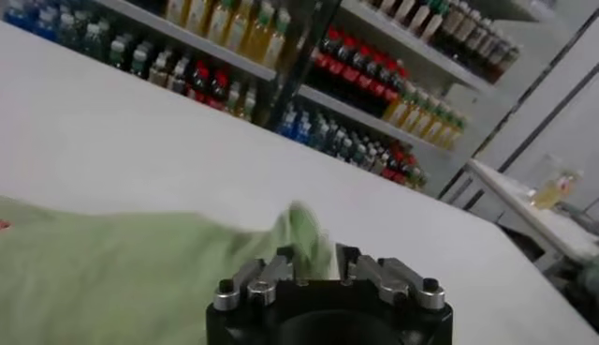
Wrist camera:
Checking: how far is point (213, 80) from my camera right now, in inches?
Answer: 48.2 in.
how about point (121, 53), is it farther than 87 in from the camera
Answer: No.
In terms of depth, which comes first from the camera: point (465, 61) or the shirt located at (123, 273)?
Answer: The shirt located at (123, 273).
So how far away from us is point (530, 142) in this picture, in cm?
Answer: 235.2 cm.
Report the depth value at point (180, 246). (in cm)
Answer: 27.4 cm.
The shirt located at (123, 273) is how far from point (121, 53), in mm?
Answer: 1128 mm.
